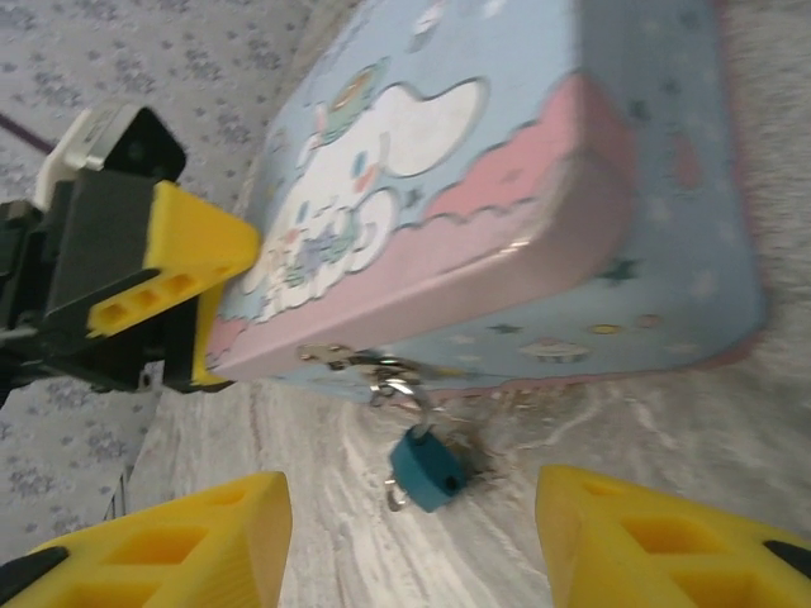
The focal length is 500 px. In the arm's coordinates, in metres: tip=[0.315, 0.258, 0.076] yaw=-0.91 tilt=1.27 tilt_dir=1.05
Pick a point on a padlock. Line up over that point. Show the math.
Padlock: pixel (426, 469)
Where the gripper would land: (600, 532)
Offset right in the picture: about -0.042 m
Offset up in the picture: about 0.024 m
Picture right, in the arm's axes = (cos(yaw), sin(yaw)) = (cos(-0.91), sin(-0.91)) = (0.614, -0.790)
Picture up, in the arm's axes = (-sin(yaw), cos(yaw)) = (0.790, 0.614)
Move = offset right * picture right + offset up * picture up = -0.042 * (0.614, -0.790) + 0.024 * (0.790, 0.614) = (-0.007, 0.048) m
New position = tip + move = (0.315, 0.258) + (-0.007, 0.048) = (0.308, 0.306) m
Length of the move = sqrt((-0.007)^2 + 0.048^2) = 0.049 m
Lined up before the move (within 0.02 m)? 0.049 >= 0.02, so no
